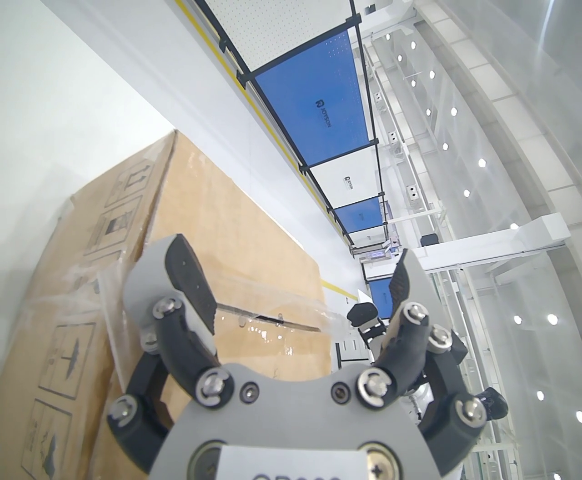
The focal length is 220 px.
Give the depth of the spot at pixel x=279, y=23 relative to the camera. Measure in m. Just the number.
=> 1.66
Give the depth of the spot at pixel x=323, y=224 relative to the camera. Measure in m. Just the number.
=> 3.78
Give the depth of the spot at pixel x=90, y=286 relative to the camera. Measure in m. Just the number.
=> 0.11
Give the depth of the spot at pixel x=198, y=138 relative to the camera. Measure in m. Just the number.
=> 1.34
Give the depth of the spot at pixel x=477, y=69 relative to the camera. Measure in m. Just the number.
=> 5.41
